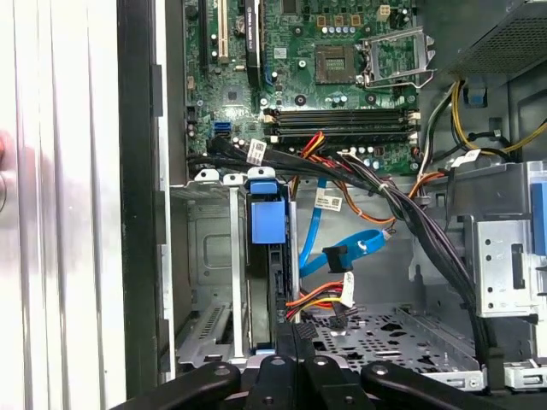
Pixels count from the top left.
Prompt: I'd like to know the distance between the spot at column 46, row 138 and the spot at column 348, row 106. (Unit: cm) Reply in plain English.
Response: Measured point to point, the spot at column 46, row 138 and the spot at column 348, row 106 are 33.0 cm apart.

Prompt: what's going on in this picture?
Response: a dark gripper is at the bottom edge of the view, facing an open computer case with a green circuit board, bundled cables and metal drive bays.

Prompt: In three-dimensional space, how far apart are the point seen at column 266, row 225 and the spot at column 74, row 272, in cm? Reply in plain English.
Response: As the crow flies, the point seen at column 266, row 225 to the spot at column 74, row 272 is 26.8 cm.

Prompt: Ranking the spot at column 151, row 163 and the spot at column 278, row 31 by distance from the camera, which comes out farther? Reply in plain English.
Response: Given the spot at column 151, row 163 and the spot at column 278, row 31, the farther one from the lens is the spot at column 278, row 31.

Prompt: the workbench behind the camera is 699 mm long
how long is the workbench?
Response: 699 mm

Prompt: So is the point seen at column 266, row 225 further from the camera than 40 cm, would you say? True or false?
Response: false

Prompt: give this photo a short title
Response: inside an open desktop computer

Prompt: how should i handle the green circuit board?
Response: cut the power, ground yourself and hold it by its edges without touching the components.

